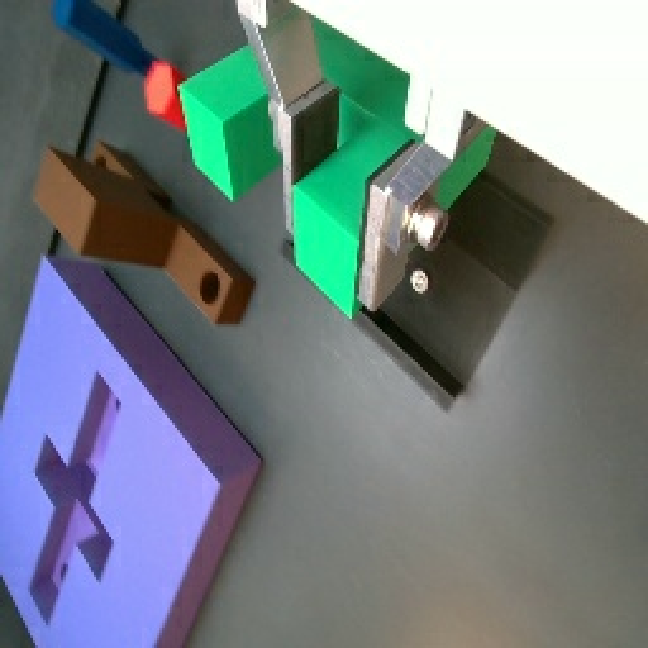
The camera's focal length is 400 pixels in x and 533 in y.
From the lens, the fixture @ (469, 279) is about 9 inches away.
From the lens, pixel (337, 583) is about 11 inches away.
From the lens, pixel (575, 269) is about 9 inches away.
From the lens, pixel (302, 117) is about 5 inches away.
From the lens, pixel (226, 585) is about 13 inches away.
